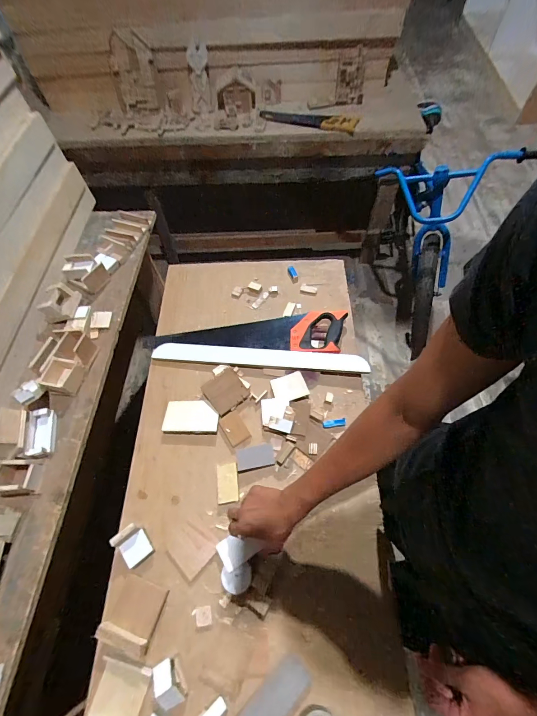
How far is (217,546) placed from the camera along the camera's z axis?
0.606 metres

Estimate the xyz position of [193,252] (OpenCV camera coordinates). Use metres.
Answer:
(-0.488, -0.689, 2.096)

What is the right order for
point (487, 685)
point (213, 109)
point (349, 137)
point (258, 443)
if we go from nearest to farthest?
point (487, 685) → point (258, 443) → point (349, 137) → point (213, 109)

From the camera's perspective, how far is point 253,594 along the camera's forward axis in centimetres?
57.9

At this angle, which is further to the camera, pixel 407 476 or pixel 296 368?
pixel 296 368

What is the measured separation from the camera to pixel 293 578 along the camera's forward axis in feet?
1.932

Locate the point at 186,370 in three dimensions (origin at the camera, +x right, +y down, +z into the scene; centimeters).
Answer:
(-20.5, 3.1, 79.7)

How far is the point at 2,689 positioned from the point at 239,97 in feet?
6.580

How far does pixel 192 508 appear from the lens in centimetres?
65.2

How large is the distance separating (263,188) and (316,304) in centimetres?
102.4

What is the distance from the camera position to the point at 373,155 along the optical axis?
1.330 m

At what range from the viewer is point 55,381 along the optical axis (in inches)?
30.60

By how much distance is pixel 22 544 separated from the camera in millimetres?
615

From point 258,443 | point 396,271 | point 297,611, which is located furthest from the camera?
point 396,271

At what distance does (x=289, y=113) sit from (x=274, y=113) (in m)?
0.095

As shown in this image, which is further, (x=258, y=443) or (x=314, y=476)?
(x=258, y=443)

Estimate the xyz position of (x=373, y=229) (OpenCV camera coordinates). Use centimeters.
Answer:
(59.0, -72.2, 180.3)

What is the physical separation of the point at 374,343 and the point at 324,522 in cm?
119.8

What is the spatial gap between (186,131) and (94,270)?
96.8cm

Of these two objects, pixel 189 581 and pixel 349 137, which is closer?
pixel 189 581

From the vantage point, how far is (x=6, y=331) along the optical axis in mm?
786

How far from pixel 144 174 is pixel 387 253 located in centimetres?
143.4

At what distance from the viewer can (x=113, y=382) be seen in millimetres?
1140
